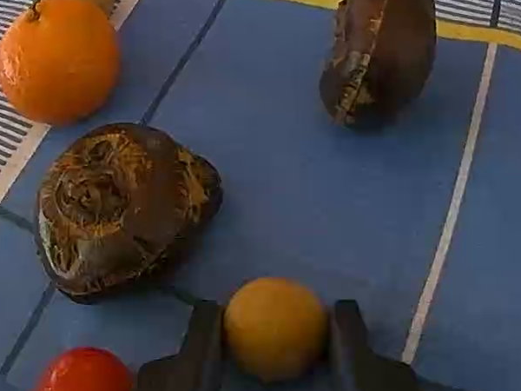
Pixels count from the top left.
which direction does the red tomato seen at (x=77, y=390) need to be dragged to reach the small yellow fruit seen at (x=275, y=327), right or left? Right
In the photo, is the stemmed mandarin seen at (x=58, y=57) further right or further left than the small yellow fruit seen at (x=275, y=327)? Left
which way does the small yellow fruit seen at (x=275, y=327) move in the image to get to the red tomato seen at (x=77, y=390), up or down? Down
Toward the stemmed mandarin seen at (x=58, y=57) in the image: is the red tomato seen at (x=77, y=390) moved up or down? Up
Does the small yellow fruit seen at (x=275, y=327) measure more than 10 mm in width? Yes
